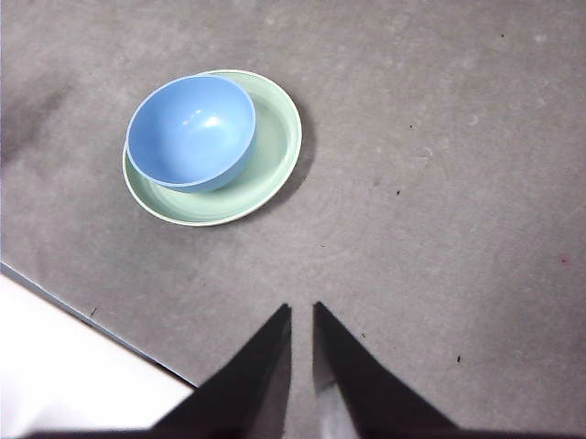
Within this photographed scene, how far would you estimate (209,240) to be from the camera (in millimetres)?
429

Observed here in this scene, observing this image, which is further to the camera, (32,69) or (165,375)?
(32,69)

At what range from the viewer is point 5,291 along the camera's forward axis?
43.7 cm

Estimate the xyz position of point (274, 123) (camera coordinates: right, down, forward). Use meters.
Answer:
(-0.029, -0.106, 0.461)

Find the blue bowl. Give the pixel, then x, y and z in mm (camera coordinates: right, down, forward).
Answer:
[190, 131], at (-125, -100, 472)

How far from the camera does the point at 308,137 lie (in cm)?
46.3

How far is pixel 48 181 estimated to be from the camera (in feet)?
1.60

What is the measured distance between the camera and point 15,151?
1.684 feet

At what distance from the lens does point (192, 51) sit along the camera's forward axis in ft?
1.77

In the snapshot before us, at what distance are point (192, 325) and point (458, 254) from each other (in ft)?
0.85

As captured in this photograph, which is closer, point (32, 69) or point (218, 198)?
point (218, 198)

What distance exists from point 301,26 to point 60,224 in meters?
0.38

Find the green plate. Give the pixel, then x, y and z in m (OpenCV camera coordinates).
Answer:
[276, 151], at (-0.027, -0.073, 0.451)

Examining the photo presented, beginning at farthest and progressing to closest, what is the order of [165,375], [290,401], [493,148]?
1. [493,148]
2. [165,375]
3. [290,401]

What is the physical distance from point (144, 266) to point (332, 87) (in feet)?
0.96

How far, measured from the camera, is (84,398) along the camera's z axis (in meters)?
0.38

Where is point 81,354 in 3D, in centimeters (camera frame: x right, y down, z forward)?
(-21.0, 13.1, 40.0)

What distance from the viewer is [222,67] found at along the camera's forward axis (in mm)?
524

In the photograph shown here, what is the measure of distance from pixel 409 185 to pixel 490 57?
190 millimetres
